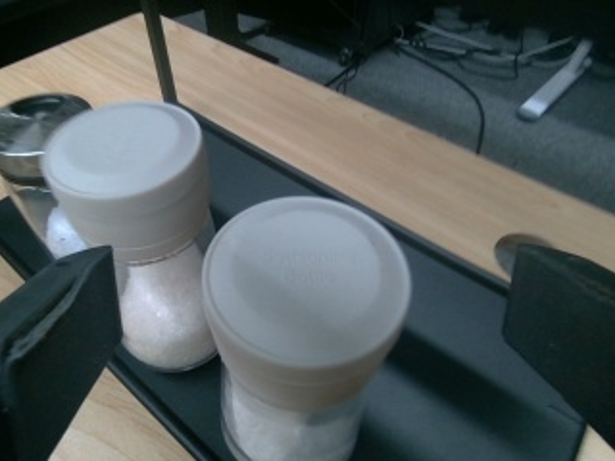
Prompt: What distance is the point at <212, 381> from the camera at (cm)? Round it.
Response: about 22 centimeters

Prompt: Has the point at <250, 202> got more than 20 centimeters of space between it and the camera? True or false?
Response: true

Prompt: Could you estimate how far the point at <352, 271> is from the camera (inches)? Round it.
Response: about 4 inches

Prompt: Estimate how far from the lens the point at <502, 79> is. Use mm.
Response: about 1867 millimeters

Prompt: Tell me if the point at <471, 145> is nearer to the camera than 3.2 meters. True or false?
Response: true

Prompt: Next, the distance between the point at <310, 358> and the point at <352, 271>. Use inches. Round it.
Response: about 1 inch

